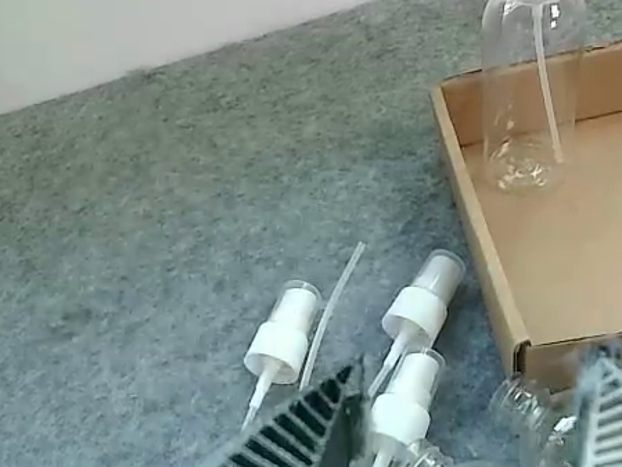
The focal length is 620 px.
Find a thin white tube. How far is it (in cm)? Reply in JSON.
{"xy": [359, 250], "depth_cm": 29.8}
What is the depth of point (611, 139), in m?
0.315
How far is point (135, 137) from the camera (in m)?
0.376
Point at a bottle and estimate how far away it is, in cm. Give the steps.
Pixel: (535, 15)
Edges: (484, 72), (578, 72)
Span in pixels = 578 - 484 = 94 px
Actual span: about 3.9 cm
Depth = focal length * actual span / span in pixels = 620 * 3.9 / 94 = 25.7 cm
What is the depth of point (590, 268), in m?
0.270
